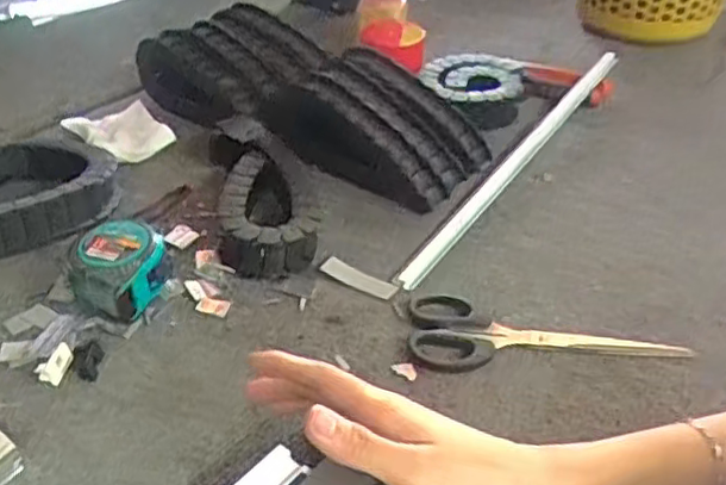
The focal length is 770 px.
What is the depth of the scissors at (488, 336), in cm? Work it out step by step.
Edges: (407, 351), (694, 352)
Real span across the line of sight ≈ 18.5 cm
Apparent span = sqrt((694 - 407)^2 + (352 - 351)^2) = 287 px
Distance from the camera = focal length * real span / apparent span = 770 * 18.5 / 287 = 49.6 cm
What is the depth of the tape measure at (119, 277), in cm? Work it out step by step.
Edges: (66, 269), (172, 269)
Real span across the line of sight ≈ 7.1 cm
Apparent span = 172 - 66 = 106 px
Distance from the camera = focal length * real span / apparent span = 770 * 7.1 / 106 = 51.6 cm
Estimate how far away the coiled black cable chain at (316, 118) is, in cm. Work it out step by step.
Edges: (145, 39), (478, 171)
Real span across the line of sight ≈ 31.1 cm
Apparent span = sqrt((478 - 145)^2 + (171 - 39)^2) = 358 px
Distance from the camera = focal length * real span / apparent span = 770 * 31.1 / 358 = 66.9 cm
